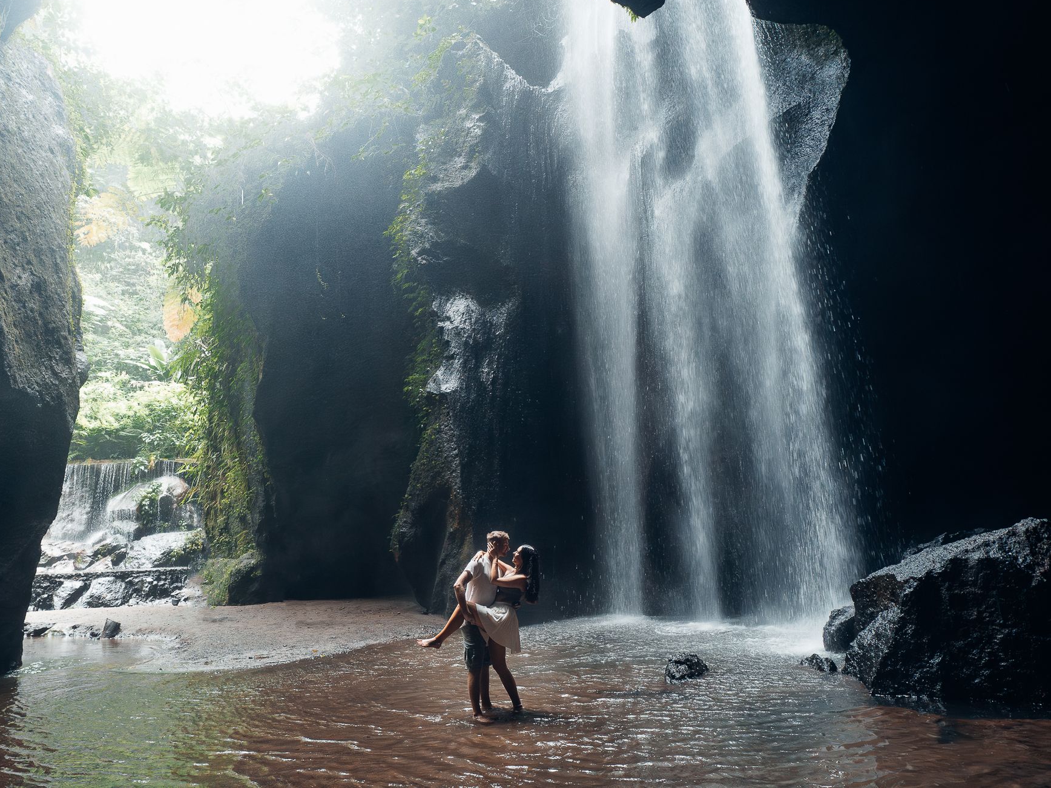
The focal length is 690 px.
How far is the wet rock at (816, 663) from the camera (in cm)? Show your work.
Endpoints: (801, 660), (837, 672)
Physical size ≈ 33.4 cm
Apparent size = √((837 − 801)² + (672 − 660)²) = 38 px
Distance = focal length × physical size ÷ apparent size = 690 × 33.4 ÷ 38 = 606.5 cm
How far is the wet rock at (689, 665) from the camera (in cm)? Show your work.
Endpoints: (664, 673), (707, 665)
Physical size ≈ 36.9 cm
Apparent size = √((707 − 664)² + (673 − 665)²) = 44 px
Distance = focal length × physical size ÷ apparent size = 690 × 36.9 ÷ 44 = 578.7 cm
